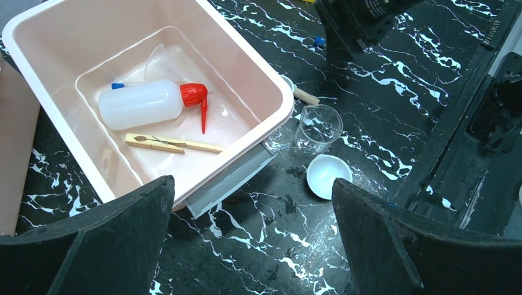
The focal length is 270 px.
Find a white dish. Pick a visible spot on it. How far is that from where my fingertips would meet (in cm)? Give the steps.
Where the fingertips would meet: pixel (251, 181), depth ≈ 14.9 cm
White dish: pixel (329, 168), depth ≈ 38.8 cm
Ahead = object depth − fingertip depth = 38.8 − 14.9 = 23.9 cm
Right of the fingertips ≈ 10.8 cm
Down from the fingertips ≈ 0.9 cm
Distance = √(ahead² + right² + down²) = √(23.9² + 10.8² + 0.9²) = 26.2 cm
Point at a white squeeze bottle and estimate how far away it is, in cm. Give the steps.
Pixel: (146, 104)
Opposite edges: (98, 103), (206, 106)
Span in the image = √((206 − 98)² + (106 − 103)²) = 108 px
Actual span ≈ 14.7 cm
Distance = focal length × actual span / span in the image = 270 × 14.7 / 108 = 36.8 cm
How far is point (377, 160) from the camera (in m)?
0.412
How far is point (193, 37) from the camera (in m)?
0.392
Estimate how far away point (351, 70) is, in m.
0.464
